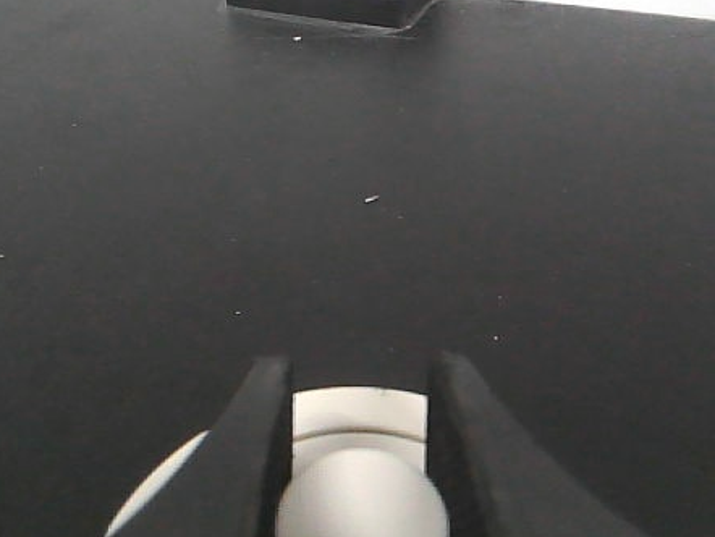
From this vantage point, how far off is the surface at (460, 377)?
4.3 inches or so.
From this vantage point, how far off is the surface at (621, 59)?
20.8 inches or so.
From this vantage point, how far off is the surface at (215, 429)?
3.9 inches or so.
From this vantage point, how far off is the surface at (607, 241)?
14.5 inches or so.
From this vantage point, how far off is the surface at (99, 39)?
22.6 inches or so.
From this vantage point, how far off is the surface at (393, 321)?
13.0 inches or so.
